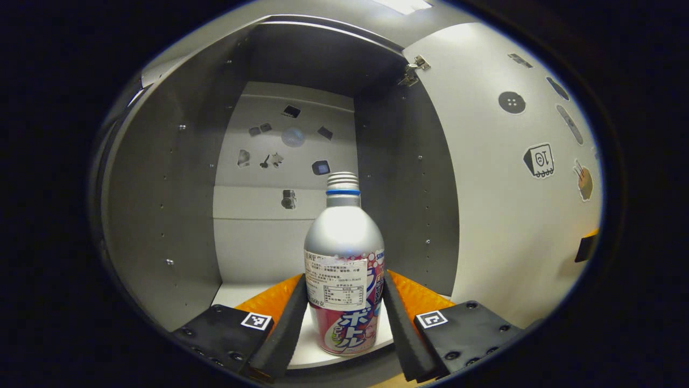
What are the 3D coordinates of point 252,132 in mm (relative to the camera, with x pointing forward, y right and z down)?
(363, -225, -180)

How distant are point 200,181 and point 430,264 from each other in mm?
417

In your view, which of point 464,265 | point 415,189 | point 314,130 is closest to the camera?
point 464,265

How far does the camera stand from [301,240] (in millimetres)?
366

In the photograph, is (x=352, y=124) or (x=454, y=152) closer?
(x=454, y=152)

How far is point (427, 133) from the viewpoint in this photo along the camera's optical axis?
0.255 meters

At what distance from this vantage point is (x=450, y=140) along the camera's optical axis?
21.1 cm

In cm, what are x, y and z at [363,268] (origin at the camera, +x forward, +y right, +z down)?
(10.0, 1.3, 5.2)

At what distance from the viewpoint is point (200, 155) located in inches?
8.16

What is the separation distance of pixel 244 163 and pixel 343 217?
339mm

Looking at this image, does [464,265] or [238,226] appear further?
[238,226]

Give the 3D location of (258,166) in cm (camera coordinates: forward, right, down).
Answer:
(35.8, -19.3, -7.7)

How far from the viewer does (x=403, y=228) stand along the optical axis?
0.995 ft

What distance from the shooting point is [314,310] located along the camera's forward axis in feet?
0.344

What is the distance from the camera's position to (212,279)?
0.700 feet

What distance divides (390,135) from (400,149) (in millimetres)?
53

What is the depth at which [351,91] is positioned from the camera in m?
0.480

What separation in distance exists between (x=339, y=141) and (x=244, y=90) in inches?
13.99

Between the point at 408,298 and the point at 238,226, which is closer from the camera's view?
the point at 408,298

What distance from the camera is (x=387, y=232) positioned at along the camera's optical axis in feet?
1.133

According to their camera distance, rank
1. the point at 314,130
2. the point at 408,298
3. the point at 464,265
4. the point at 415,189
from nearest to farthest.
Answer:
the point at 408,298 → the point at 464,265 → the point at 415,189 → the point at 314,130

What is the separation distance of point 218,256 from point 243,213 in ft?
0.411

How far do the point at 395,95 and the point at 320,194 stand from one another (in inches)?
12.76
